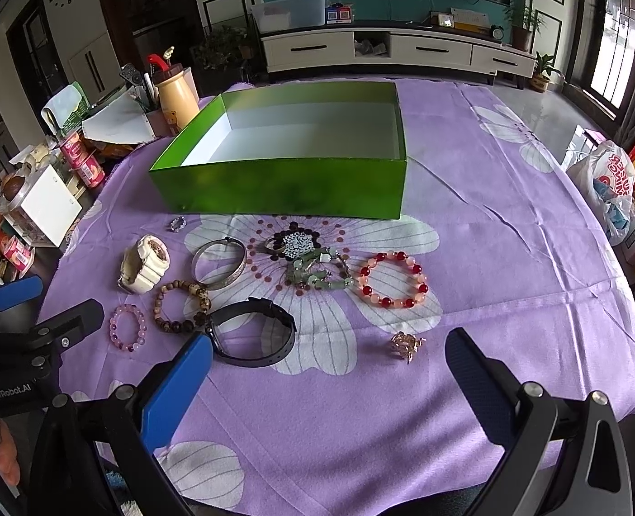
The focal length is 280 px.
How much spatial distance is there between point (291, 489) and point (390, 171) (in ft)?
0.857

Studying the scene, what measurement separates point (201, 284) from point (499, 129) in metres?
0.499

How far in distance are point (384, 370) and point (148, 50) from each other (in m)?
3.551

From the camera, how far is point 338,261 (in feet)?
0.831

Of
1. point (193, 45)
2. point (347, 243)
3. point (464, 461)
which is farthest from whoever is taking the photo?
point (193, 45)

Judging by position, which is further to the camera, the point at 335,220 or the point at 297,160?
the point at 335,220

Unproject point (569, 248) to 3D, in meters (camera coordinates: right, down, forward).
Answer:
(0.287, -0.009, 0.221)

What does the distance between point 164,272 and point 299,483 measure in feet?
0.763

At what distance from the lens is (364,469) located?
0.486ft

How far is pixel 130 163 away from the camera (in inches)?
17.08

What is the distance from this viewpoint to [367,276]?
0.240 m

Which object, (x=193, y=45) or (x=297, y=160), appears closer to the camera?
(x=297, y=160)

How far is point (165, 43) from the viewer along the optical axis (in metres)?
2.219

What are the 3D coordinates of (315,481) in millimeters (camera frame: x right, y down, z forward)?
(-3, 155, 147)

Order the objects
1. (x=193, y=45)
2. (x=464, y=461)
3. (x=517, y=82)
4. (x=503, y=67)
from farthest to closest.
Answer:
(x=193, y=45)
(x=517, y=82)
(x=503, y=67)
(x=464, y=461)

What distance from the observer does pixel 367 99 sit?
1.149 feet

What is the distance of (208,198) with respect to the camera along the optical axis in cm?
28.7

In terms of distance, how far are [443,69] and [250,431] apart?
2195 mm

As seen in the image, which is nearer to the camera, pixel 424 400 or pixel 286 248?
pixel 424 400

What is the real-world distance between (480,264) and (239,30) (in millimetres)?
2101

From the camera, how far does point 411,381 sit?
0.183 m

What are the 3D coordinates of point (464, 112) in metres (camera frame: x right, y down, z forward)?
(0.264, -0.263, 0.402)

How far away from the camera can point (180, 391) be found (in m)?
0.080
